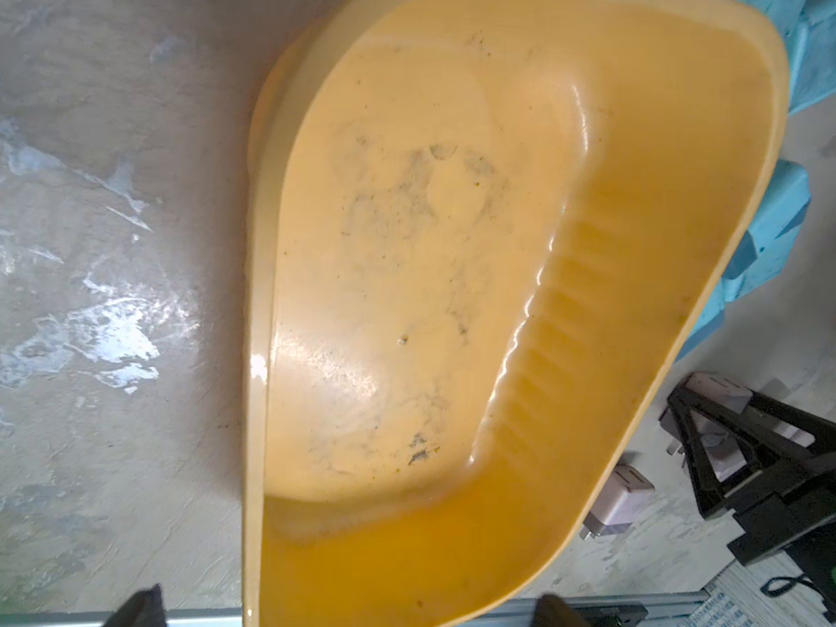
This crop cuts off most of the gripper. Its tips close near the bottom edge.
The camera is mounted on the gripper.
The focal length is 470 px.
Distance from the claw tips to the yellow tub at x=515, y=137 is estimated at 0.16 m.
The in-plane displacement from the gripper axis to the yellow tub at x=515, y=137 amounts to 0.06 m to the right and 0.08 m up.
